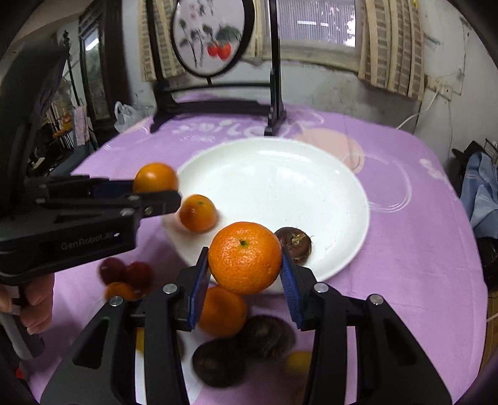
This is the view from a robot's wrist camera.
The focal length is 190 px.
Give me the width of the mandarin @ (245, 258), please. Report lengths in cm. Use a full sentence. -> The real width of the mandarin @ (245, 258) is roughly 4.1 cm.
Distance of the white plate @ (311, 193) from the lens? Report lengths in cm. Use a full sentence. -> The range from the camera to the white plate @ (311, 193) is 25.4 cm.
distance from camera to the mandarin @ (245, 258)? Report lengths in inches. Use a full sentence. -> The camera sees the mandarin @ (245, 258) at a depth of 3.8 in.
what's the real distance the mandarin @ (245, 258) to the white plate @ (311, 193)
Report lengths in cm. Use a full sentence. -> Measured in 3D, the distance from the mandarin @ (245, 258) to the white plate @ (311, 193) is 18.6 cm.
